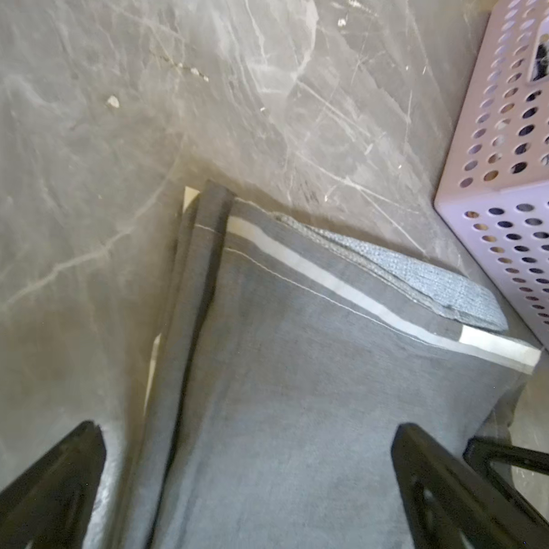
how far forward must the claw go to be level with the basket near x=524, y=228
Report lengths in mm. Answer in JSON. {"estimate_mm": 131}
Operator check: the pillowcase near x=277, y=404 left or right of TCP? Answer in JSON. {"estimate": "right"}
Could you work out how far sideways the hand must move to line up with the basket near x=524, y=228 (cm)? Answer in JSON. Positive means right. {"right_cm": 18.8}
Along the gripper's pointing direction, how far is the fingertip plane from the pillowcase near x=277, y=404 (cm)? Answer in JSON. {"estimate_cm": 3.9}
